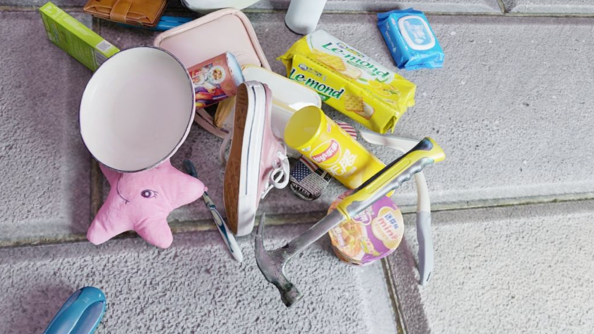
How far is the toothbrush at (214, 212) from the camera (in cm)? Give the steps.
Edge pixels: (186, 159), (241, 261)
Physical size parallel to the image plane ~ 18.3 cm
Apparent size = sqrt((241 - 186)**2 + (261 - 159)**2) = 116 px
Focal length ~ 540 px
Depth = focal length * physical size / apparent size = 540 * 18.3 / 116 = 85.2 cm
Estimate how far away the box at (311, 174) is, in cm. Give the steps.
Edge pixels: (344, 122), (297, 196)
Physical size parallel to the image plane ~ 15.1 cm
Apparent size = sqrt((344 - 297)**2 + (196 - 122)**2) = 88 px
Depth = focal length * physical size / apparent size = 540 * 15.1 / 88 = 92.7 cm
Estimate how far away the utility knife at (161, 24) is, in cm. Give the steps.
Edge pixels: (117, 24), (192, 19)
Physical size parallel to the image plane ~ 14.0 cm
Apparent size = sqrt((192 - 117)**2 + (24 - 19)**2) = 75 px
Depth = focal length * physical size / apparent size = 540 * 14.0 / 75 = 100.8 cm
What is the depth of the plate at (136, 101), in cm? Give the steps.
Edge pixels: (136, 46), (136, 172)
Physical size parallel to the image plane ~ 18.6 cm
Apparent size = 172 - 46 = 126 px
Depth = focal length * physical size / apparent size = 540 * 18.6 / 126 = 79.7 cm
